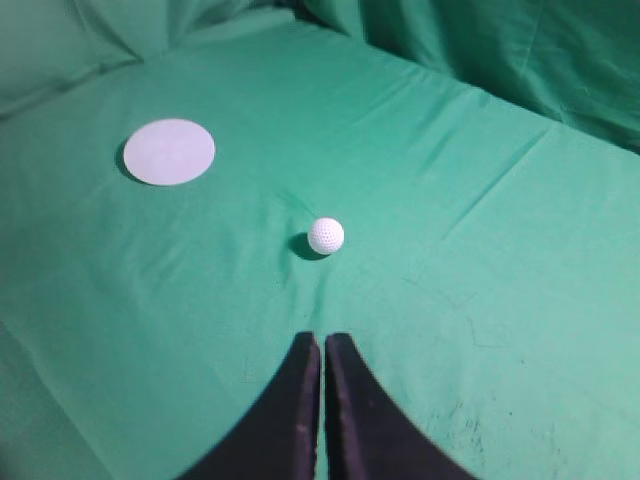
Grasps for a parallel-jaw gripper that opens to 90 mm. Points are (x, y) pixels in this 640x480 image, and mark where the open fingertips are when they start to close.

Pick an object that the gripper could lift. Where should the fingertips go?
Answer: [[299, 247], [353, 244]]

